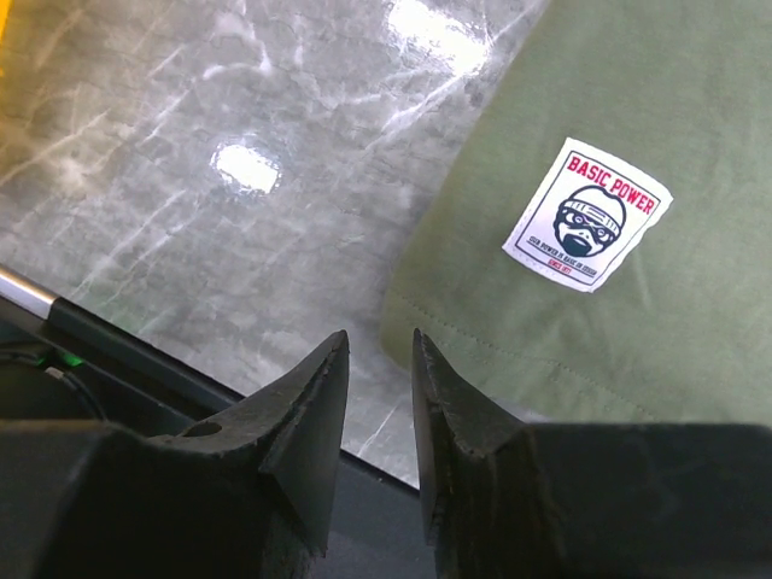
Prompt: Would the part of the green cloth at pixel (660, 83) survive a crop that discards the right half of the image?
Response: no

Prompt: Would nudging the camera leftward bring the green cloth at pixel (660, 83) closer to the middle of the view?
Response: no

